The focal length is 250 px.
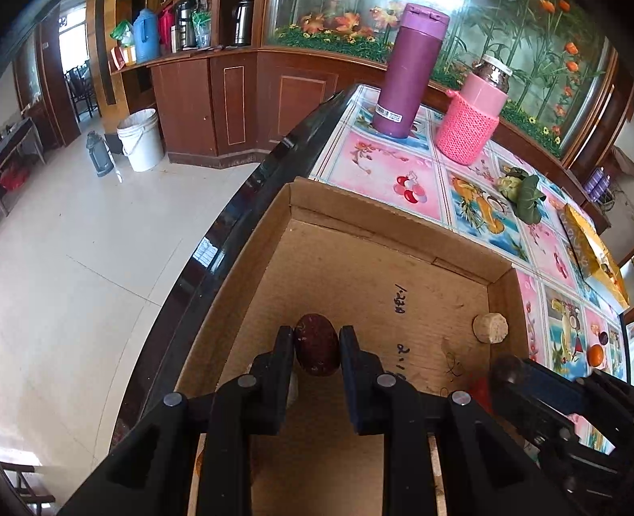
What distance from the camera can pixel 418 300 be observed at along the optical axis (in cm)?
17.2

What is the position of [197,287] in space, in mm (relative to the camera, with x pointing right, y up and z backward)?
(-86, -21, -163)

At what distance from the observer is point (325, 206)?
0.184 metres

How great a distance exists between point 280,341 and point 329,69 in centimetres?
123.0

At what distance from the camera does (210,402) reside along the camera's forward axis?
0.069m

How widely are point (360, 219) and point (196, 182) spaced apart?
4.554ft

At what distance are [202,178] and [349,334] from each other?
1.477m

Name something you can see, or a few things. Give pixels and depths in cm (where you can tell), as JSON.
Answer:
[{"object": "pink knit-sleeved bottle", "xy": [471, 117], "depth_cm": 25.8}, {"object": "yellow packet", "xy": [595, 254]}, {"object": "purple flask", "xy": [406, 73], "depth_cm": 24.8}, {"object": "shallow cardboard tray", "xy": [358, 254], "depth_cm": 18.7}, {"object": "dark red oval fruit", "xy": [317, 353], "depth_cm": 11.1}]

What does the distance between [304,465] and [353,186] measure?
0.784 feet

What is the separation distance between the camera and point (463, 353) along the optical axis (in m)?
0.152

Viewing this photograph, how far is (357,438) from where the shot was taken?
0.372 feet

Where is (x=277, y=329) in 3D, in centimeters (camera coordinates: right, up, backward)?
(-2.5, -4.4, -14.8)

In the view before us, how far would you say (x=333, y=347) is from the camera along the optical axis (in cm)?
11.4

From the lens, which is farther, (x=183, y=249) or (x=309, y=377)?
(x=183, y=249)

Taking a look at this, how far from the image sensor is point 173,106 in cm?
102.7

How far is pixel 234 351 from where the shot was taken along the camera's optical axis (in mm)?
135

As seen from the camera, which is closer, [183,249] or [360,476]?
[360,476]

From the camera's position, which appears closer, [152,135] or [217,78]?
[217,78]
